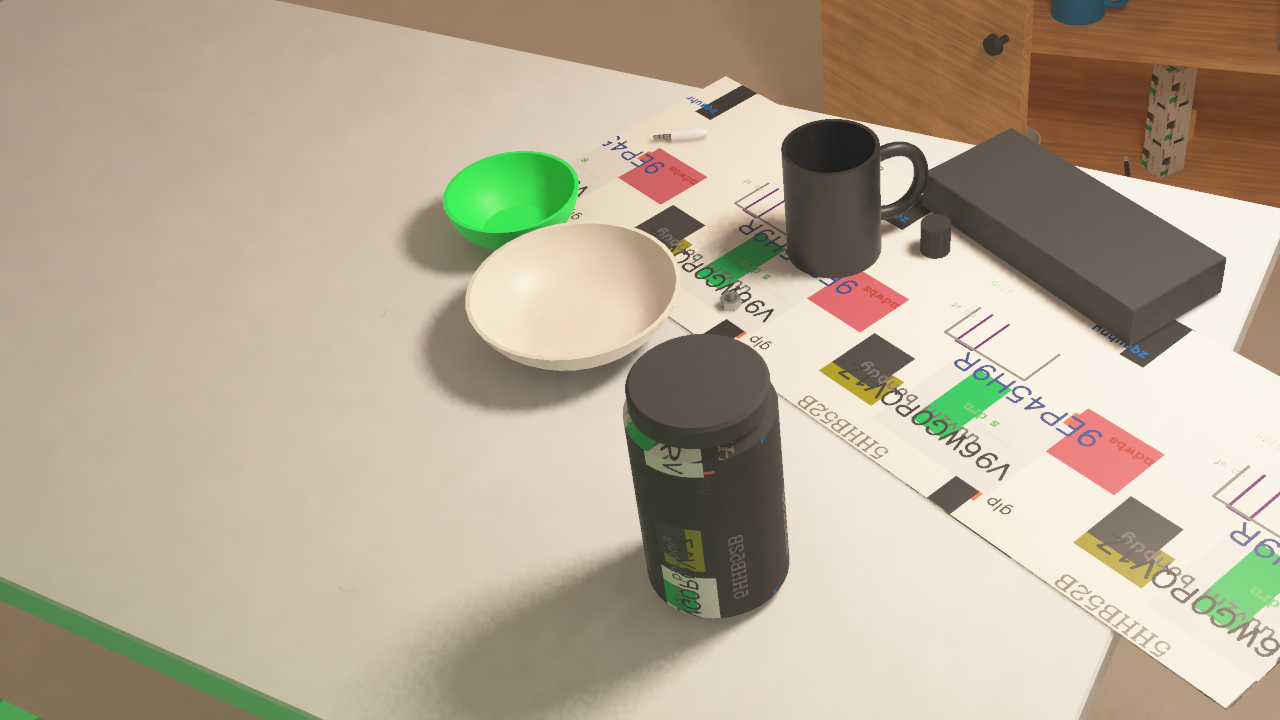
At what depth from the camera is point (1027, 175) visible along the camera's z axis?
44.63 inches

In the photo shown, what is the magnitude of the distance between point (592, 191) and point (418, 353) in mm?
204

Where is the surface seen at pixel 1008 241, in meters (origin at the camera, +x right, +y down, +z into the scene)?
(0.249, -0.080, 1.099)

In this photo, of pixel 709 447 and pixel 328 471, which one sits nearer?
pixel 709 447

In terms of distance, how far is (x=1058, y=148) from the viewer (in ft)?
8.42

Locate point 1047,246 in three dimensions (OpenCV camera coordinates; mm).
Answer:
(269, -75, 1074)

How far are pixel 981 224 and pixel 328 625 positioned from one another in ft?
1.68

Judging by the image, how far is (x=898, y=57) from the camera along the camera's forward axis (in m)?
2.22

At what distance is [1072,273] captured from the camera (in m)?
1.05

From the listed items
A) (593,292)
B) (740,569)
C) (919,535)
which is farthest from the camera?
(593,292)

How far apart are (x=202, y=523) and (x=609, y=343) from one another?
0.29 meters

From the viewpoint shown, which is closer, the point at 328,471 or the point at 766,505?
the point at 766,505

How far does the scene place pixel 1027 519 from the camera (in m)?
0.94

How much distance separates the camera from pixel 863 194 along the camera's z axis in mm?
1081

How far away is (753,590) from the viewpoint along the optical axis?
89.9 cm

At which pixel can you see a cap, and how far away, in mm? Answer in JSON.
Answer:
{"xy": [935, 236], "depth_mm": 1112}

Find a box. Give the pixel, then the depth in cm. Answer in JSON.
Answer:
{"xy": [1074, 235], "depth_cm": 108.0}

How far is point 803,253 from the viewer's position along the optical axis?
1118mm

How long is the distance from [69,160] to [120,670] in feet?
2.85
